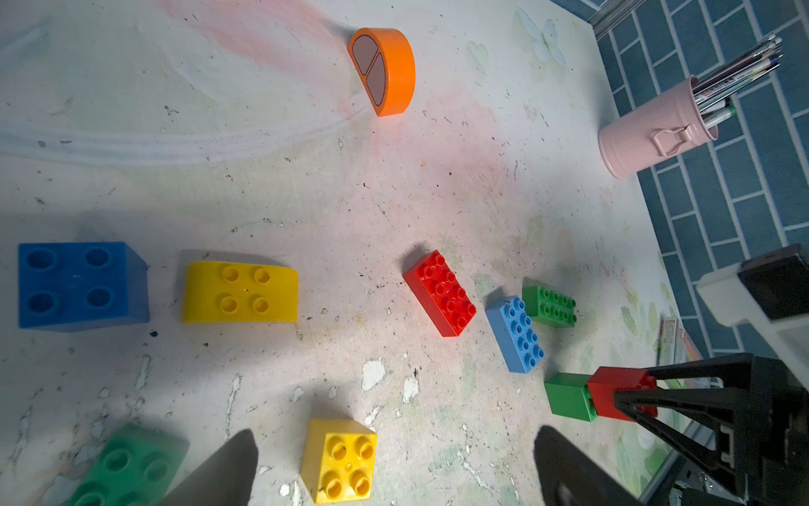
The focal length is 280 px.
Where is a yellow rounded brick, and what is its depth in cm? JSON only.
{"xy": [241, 292], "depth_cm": 16.3}
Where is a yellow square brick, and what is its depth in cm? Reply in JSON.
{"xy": [339, 460], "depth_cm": 15.0}
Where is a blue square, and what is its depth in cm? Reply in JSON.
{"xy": [78, 284], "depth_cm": 11.7}
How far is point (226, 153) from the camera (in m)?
0.19
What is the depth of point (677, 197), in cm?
56.8
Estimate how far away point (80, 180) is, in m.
0.15
